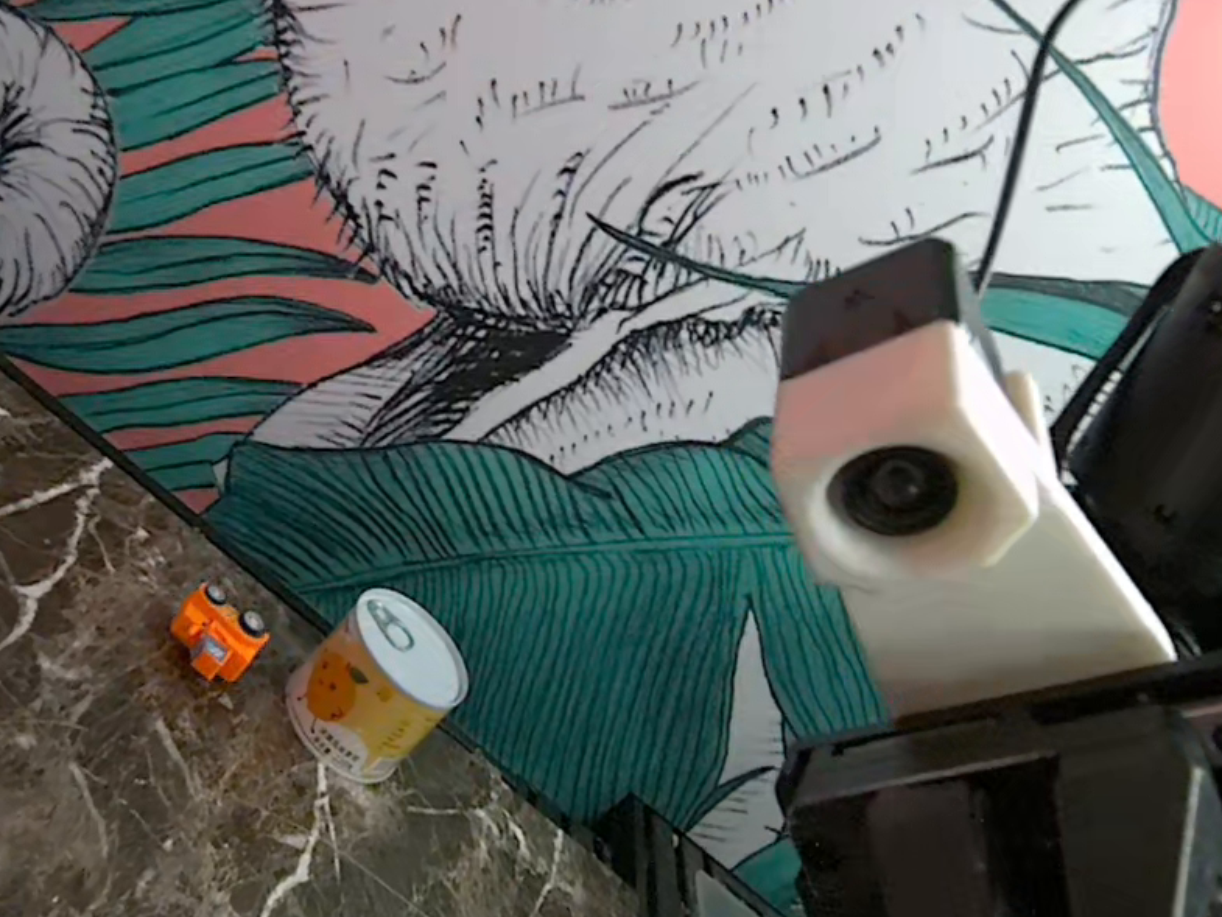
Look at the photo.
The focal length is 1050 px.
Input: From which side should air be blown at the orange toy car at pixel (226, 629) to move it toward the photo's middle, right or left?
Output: left
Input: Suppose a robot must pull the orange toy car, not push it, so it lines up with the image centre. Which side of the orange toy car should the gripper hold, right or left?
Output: right
